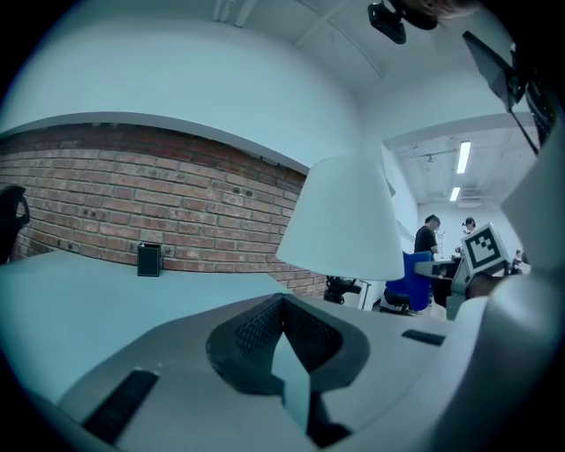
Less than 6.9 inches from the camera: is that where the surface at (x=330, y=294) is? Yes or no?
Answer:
No
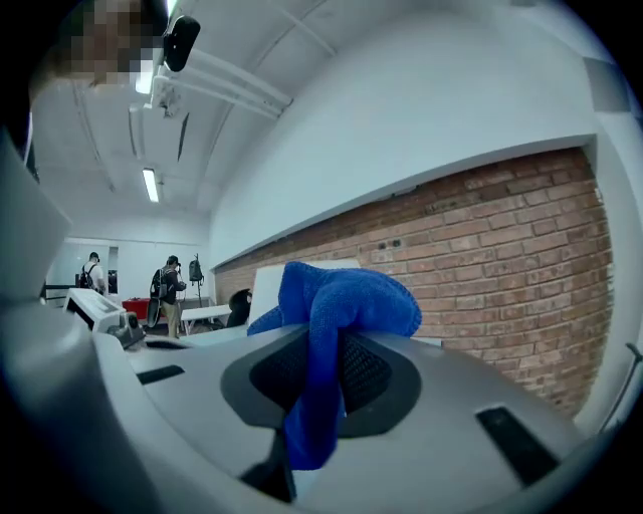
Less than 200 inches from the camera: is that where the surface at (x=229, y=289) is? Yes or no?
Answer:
Yes
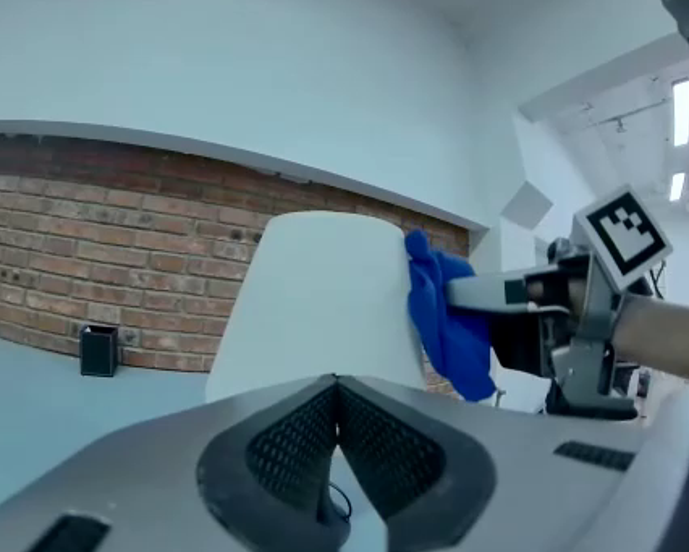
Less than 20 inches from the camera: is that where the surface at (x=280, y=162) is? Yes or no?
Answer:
No
